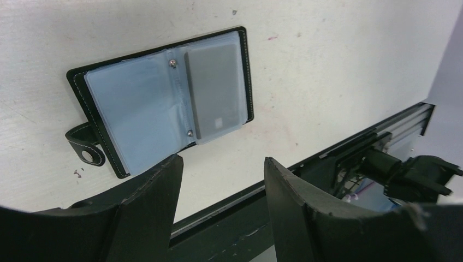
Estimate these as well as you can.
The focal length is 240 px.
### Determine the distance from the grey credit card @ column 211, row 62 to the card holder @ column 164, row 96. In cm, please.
around 5.3cm

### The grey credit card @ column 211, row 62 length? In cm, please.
around 8.4cm

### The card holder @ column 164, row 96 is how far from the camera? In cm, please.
around 21.1cm

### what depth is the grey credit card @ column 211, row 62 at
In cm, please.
around 21.7cm

